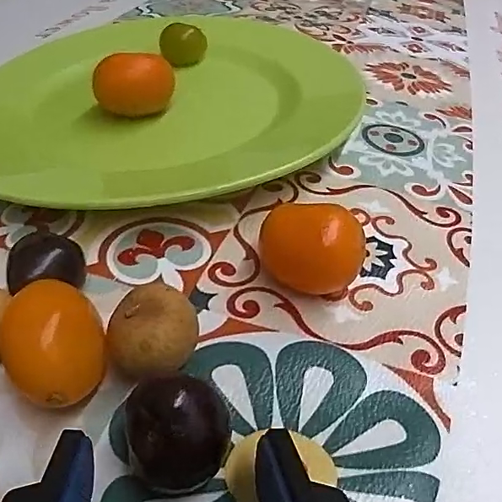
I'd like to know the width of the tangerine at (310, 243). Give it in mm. Around 34 mm across.
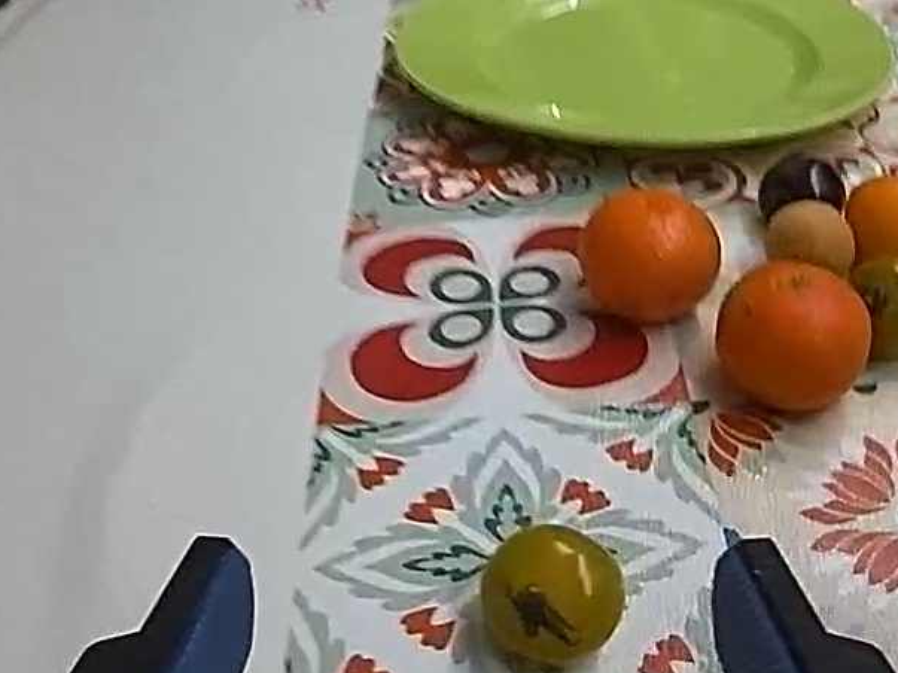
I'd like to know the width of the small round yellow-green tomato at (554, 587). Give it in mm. Around 28 mm across.
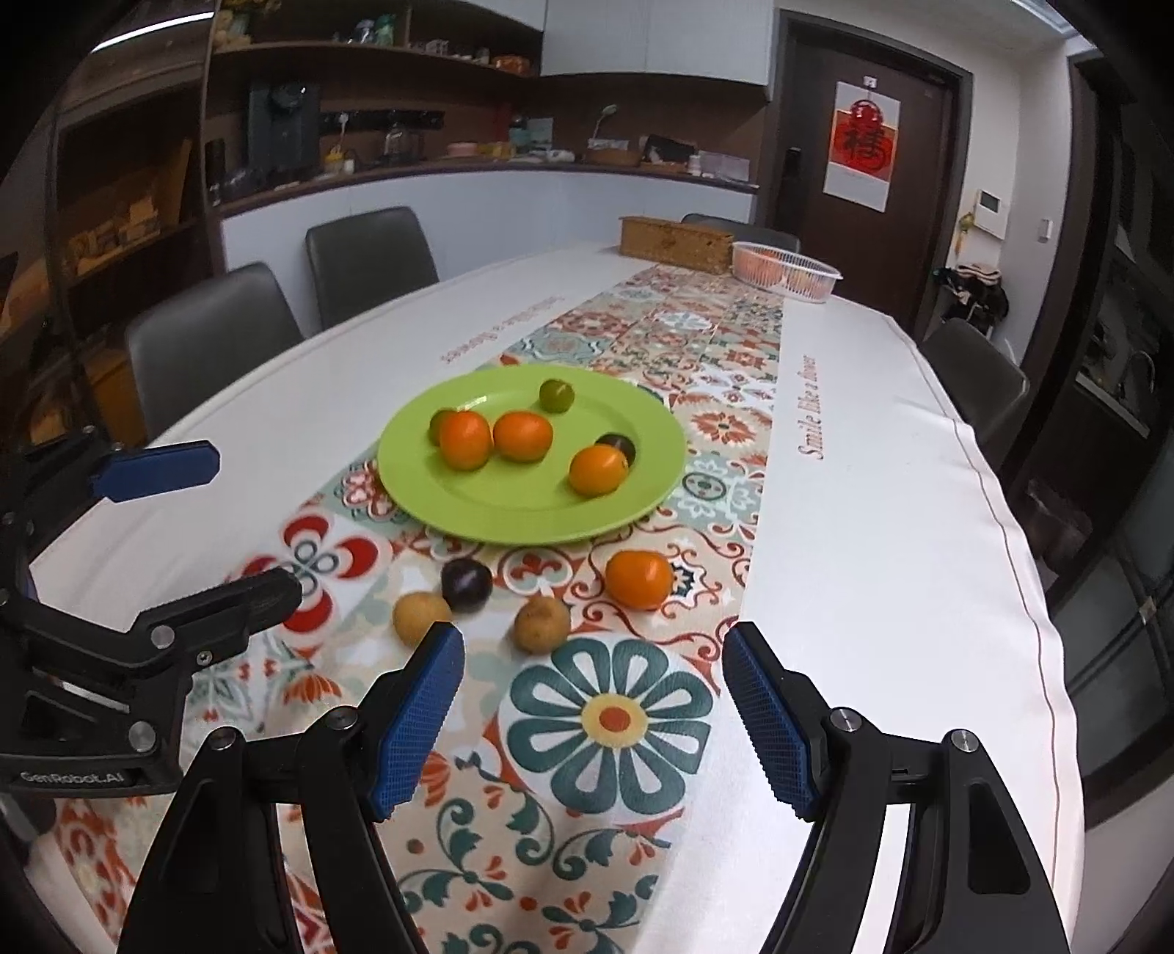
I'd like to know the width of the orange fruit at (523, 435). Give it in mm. Around 41 mm across.
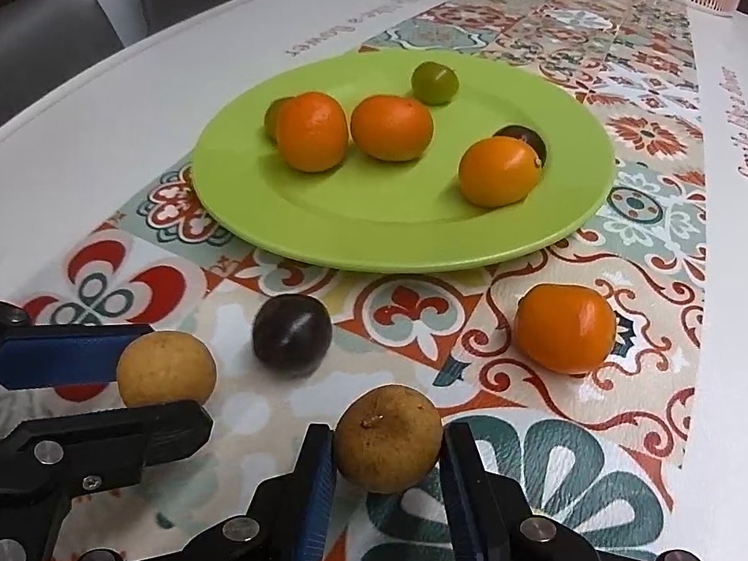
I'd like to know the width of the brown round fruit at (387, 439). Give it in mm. Around 24 mm across.
